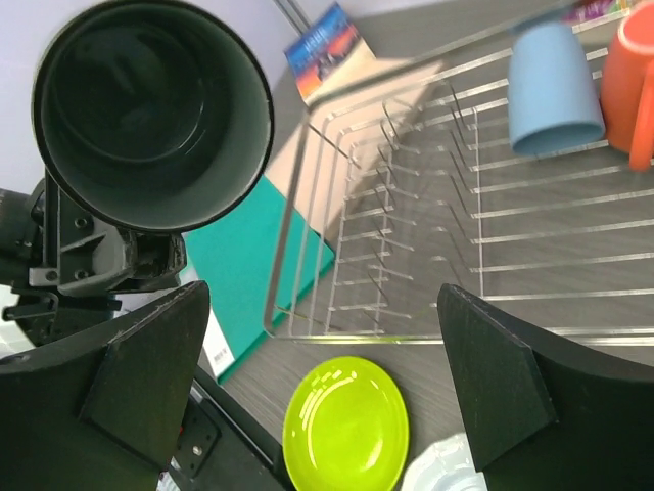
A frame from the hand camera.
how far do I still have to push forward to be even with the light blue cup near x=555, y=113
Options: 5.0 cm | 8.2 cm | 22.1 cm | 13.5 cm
22.1 cm
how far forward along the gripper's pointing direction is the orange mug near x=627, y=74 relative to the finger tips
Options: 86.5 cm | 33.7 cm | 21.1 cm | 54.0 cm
21.1 cm
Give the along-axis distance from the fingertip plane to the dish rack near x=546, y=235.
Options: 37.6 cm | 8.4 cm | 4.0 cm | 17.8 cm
17.8 cm
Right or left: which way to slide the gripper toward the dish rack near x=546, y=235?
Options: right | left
right
